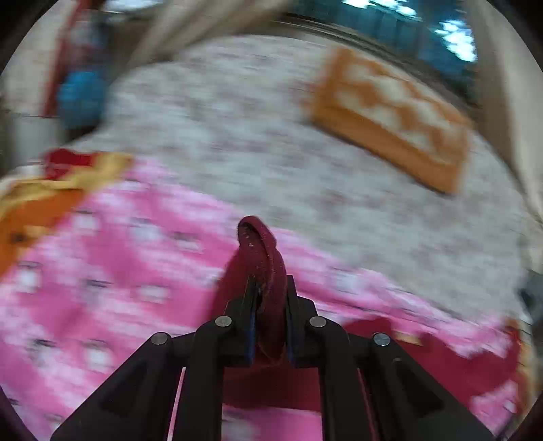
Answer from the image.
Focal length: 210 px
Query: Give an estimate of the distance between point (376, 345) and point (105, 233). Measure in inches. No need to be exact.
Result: It comes to 14 inches.
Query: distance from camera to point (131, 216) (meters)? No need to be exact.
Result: It's 0.30 meters away.
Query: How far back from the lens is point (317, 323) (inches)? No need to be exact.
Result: The camera is 3 inches from point (317, 323).
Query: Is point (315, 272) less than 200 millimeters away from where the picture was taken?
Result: No
